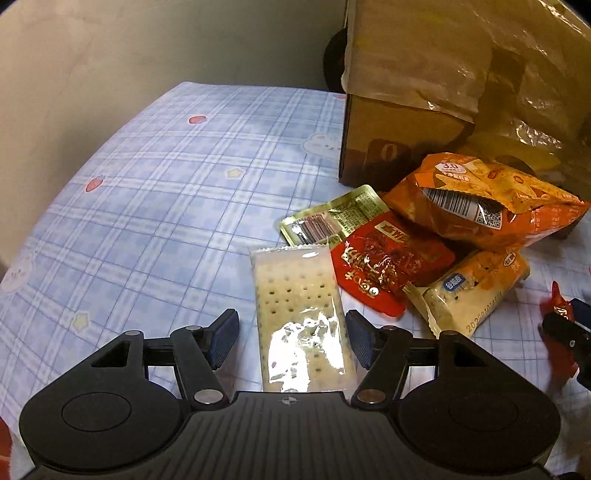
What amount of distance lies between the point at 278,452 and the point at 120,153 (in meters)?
0.363

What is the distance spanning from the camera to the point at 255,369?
0.477 ft

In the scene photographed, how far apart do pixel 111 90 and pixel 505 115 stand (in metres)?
1.016

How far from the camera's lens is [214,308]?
169 mm

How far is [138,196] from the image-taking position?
0.237m

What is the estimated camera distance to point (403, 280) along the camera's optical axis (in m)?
0.162

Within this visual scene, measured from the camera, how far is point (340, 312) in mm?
144

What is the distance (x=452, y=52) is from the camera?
0.401 feet

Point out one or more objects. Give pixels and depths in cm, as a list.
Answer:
- gold sachet (332, 218): 20.5 cm
- red sachet (384, 266): 17.1 cm
- blue checked cloth (148, 185): 24.6 cm

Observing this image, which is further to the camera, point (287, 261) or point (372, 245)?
point (372, 245)

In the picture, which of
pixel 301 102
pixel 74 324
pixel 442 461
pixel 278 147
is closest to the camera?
pixel 442 461

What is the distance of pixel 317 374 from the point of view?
127 mm

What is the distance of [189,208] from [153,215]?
1.37 inches

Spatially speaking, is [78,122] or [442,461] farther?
[78,122]

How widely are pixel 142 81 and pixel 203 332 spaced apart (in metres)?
1.001

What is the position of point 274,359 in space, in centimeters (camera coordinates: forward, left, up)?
(13.2, 0.8, -5.5)

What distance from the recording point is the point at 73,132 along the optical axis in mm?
645

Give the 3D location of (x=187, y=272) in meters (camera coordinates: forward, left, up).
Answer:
(0.185, 0.073, -0.016)
